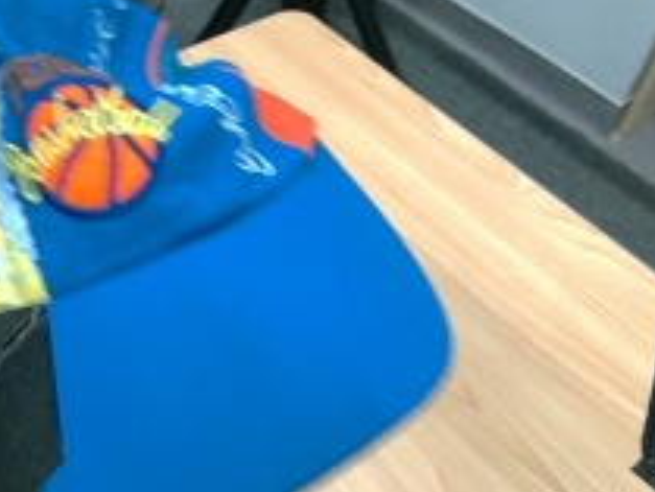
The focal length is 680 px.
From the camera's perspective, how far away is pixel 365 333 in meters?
0.167

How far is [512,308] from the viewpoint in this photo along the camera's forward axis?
0.480 m

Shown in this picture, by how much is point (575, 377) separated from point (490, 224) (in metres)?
0.138

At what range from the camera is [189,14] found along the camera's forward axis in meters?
1.761

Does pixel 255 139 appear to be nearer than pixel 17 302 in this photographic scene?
No

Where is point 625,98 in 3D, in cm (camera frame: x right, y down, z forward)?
(63.6, -31.3, 151.3)

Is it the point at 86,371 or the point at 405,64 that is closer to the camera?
the point at 86,371

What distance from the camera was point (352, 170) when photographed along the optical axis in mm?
557

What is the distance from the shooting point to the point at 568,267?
510mm

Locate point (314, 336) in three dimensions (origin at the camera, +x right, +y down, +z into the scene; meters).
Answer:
(-0.003, 0.022, 0.163)

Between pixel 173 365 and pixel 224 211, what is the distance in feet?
0.146

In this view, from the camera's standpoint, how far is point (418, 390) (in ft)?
0.519

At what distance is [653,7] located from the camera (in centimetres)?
138.0

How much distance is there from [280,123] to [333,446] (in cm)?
11.2

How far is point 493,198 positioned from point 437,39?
130.0 centimetres

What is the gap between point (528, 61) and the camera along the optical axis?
64.40 inches

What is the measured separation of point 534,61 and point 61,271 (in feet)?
5.289

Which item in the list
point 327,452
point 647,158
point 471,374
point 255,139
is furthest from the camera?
point 647,158

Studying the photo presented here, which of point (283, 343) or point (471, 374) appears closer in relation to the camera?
point (283, 343)

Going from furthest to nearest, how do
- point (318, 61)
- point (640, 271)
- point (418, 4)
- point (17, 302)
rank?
point (418, 4) → point (318, 61) → point (640, 271) → point (17, 302)

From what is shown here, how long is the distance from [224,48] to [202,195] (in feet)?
1.663

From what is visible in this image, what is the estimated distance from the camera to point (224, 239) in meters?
0.178

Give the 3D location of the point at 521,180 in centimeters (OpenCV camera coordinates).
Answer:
(15.7, -5.3, 56.6)
